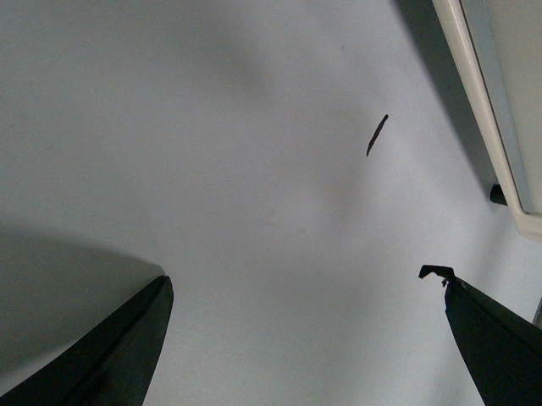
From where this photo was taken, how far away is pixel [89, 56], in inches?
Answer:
3.1 in from the camera.
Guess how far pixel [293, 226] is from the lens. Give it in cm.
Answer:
The depth is 13.5 cm.
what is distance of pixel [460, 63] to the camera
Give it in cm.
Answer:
13.6 cm from the camera.
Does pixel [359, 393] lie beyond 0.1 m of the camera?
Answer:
yep
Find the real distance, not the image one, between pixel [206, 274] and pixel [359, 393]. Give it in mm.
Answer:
About 152 mm.
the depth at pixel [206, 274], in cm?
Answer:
I'd estimate 11.2 cm.
